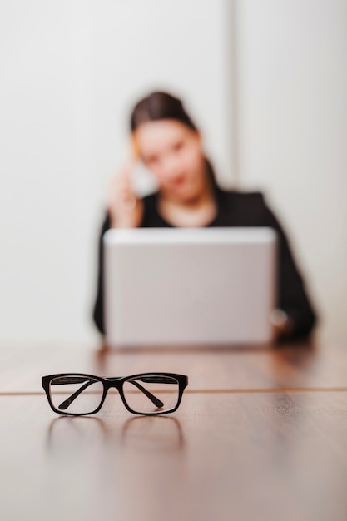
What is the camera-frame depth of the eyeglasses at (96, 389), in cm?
75.6
